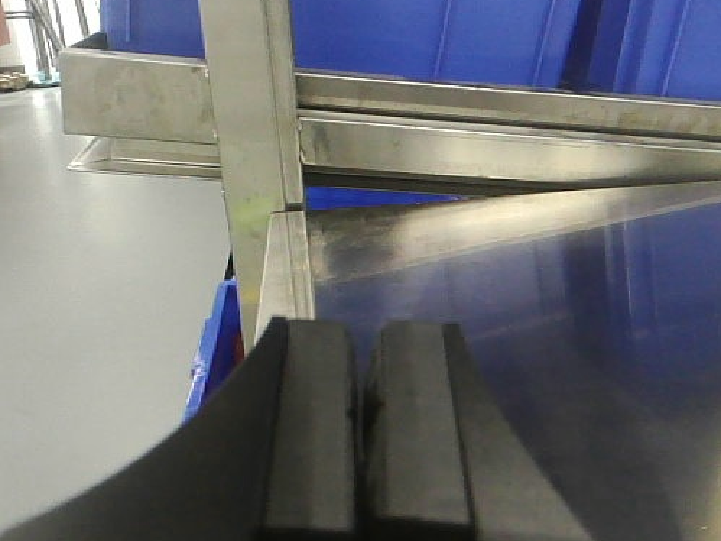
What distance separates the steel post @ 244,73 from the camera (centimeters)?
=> 51.3 cm.
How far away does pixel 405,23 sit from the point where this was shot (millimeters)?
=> 633 mm.
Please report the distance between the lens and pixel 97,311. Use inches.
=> 71.7 in.
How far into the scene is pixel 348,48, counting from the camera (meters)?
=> 0.637 m.
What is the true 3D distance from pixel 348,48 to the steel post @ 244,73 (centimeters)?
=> 15.6 cm.
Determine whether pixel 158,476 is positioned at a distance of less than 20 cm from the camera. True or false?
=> True.
